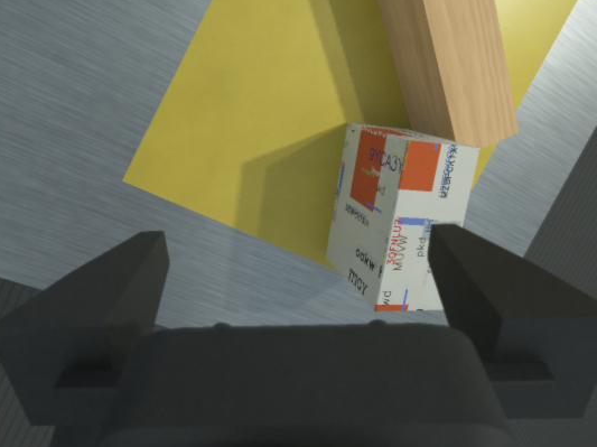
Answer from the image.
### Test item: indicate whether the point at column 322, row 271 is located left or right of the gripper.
right

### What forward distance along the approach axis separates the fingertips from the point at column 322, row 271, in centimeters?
roughly 17.1 centimeters

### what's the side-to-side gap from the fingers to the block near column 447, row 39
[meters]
0.105 meters to the right

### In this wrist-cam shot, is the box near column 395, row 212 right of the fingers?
yes

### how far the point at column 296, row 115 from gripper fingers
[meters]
roughly 0.200 meters

